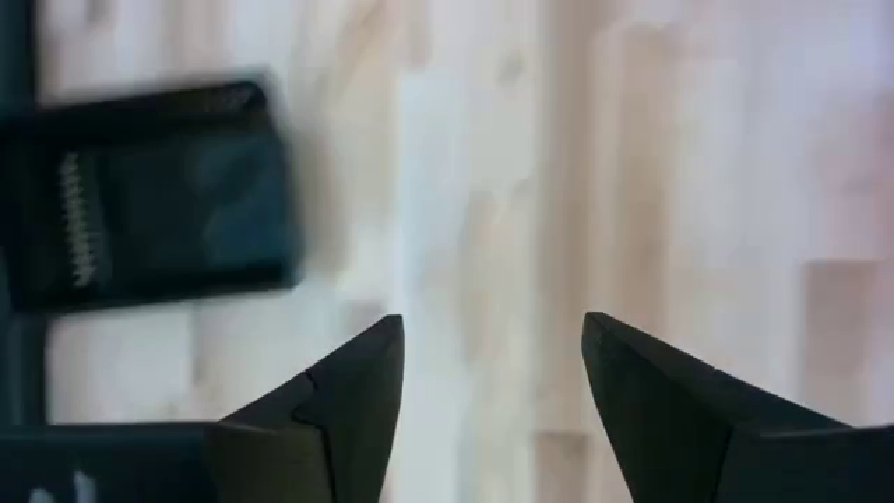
the black perforated basket at pixel x=140, y=196 left/right from fingers: Left by 8.1 inches.
remaining stroke from the gripper tips to the black perforated basket at pixel x=140, y=196: 7.1 inches.
